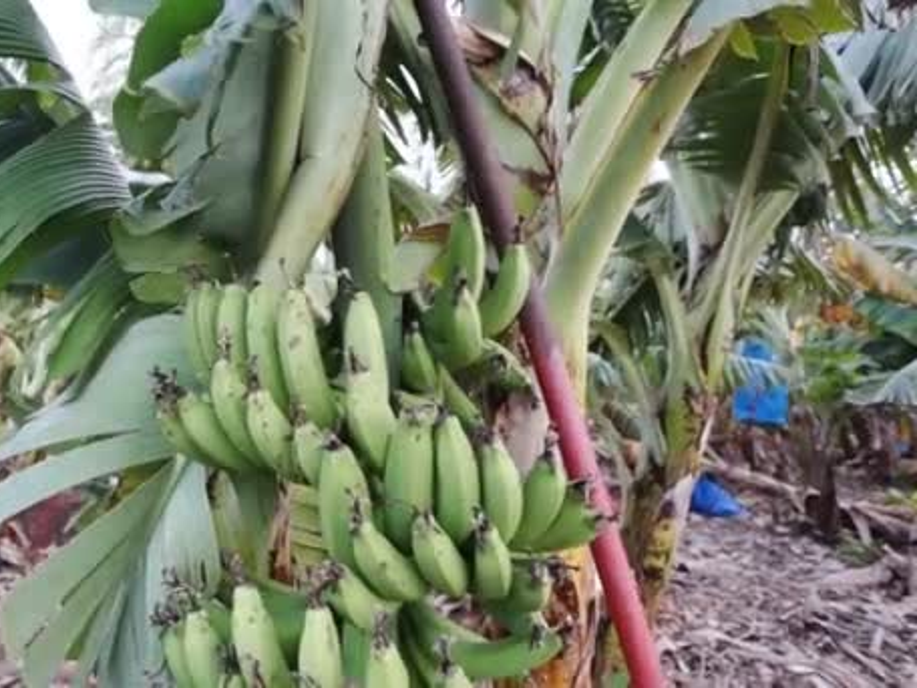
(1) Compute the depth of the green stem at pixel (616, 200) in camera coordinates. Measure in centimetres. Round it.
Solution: Close to 190 centimetres.
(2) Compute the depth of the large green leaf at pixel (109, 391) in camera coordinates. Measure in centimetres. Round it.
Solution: Close to 169 centimetres.
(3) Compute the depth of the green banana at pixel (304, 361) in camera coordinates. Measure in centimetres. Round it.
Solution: Close to 148 centimetres.
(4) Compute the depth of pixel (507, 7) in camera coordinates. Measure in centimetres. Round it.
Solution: Close to 178 centimetres.
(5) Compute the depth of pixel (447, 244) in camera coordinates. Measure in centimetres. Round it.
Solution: Close to 161 centimetres.
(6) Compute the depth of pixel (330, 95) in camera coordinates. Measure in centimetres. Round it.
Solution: Close to 161 centimetres.
